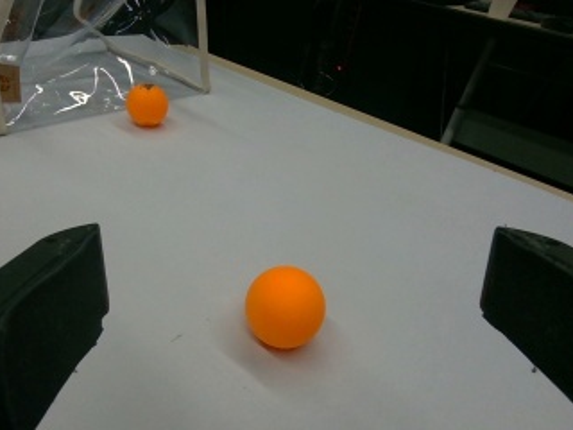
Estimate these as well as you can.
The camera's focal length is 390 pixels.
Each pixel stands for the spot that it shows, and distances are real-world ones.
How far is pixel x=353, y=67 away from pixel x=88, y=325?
79.9 in

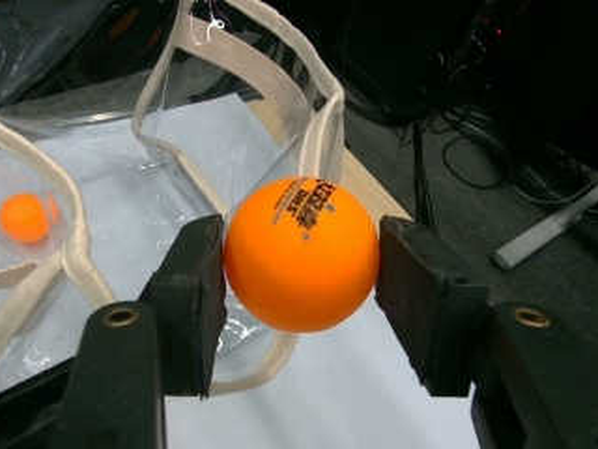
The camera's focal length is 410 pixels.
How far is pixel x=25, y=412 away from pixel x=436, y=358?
2.7 in

